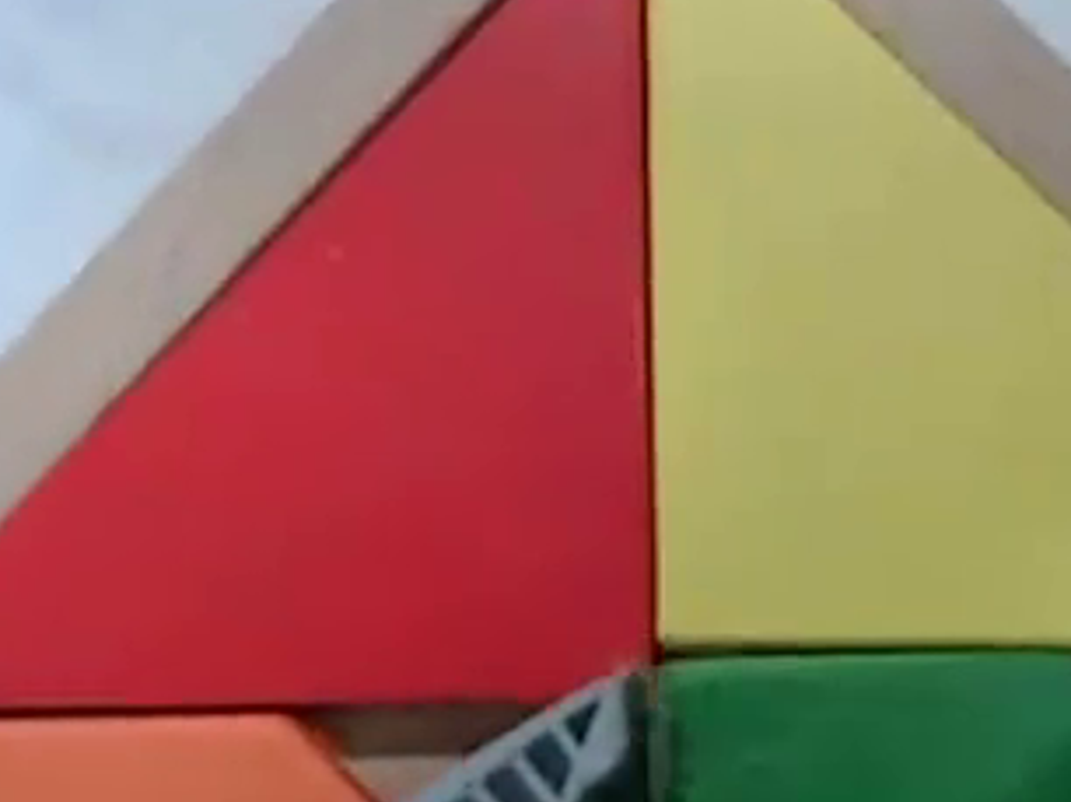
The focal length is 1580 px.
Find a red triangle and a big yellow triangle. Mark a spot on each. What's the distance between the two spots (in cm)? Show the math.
Red triangle: pixel (372, 485), depth ≈ 13.2 cm
Big yellow triangle: pixel (939, 432), depth ≈ 13.0 cm
Gap across the image ≈ 4.7 cm
Depth gap = 13.2 - 13.0 = 0.2 cm
Total distance = √(gap across the image² + depth gap²) = √(4.7² + 0.2²) = 4.7 cm
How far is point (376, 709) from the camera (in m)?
0.135
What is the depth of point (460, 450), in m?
0.132
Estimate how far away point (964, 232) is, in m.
0.131
